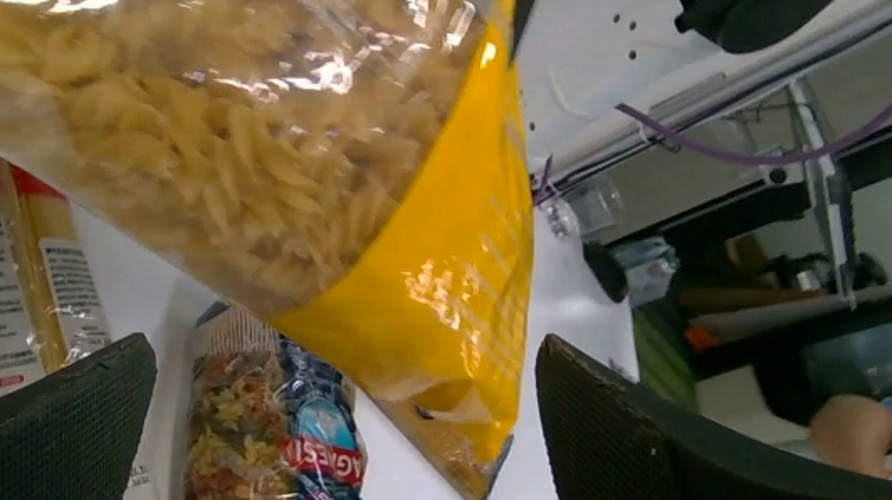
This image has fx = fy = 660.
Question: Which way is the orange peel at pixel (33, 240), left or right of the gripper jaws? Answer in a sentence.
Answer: This image doesn't seem to have an orange peel in it.

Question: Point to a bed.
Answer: I can't spot any bed.

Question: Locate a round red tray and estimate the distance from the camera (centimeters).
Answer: I don't see the round red tray anywhere in the frame.

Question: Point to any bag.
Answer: (249, 114)

